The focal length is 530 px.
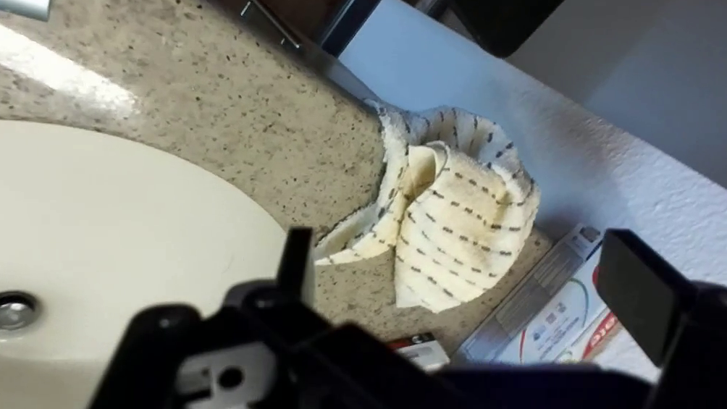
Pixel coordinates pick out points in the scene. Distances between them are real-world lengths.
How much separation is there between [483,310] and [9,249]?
0.468 metres

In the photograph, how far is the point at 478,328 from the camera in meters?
0.633

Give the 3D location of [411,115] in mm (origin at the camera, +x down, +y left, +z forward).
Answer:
(-75, -40, 442)

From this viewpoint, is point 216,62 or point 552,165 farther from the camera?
point 552,165

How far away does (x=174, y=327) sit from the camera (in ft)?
0.341

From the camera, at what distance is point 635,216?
1.998 ft

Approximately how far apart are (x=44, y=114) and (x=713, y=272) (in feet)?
1.957

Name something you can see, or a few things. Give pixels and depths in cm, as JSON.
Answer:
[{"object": "crumpled towel", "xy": [460, 229], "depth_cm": 43.8}, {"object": "worktop", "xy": [213, 91], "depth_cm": 34.6}]

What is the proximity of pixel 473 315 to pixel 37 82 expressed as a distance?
0.488 m

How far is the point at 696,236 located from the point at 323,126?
1.379ft

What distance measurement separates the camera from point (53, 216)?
1.162ft

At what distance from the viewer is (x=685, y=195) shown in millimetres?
577

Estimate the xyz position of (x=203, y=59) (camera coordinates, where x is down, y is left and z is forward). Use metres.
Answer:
(-0.092, 0.101, 0.331)

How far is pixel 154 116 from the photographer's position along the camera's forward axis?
0.340m

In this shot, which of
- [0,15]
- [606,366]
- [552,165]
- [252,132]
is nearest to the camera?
[0,15]

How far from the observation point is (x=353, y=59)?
1.204 m

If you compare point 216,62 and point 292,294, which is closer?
point 292,294

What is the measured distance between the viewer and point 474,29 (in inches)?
17.84
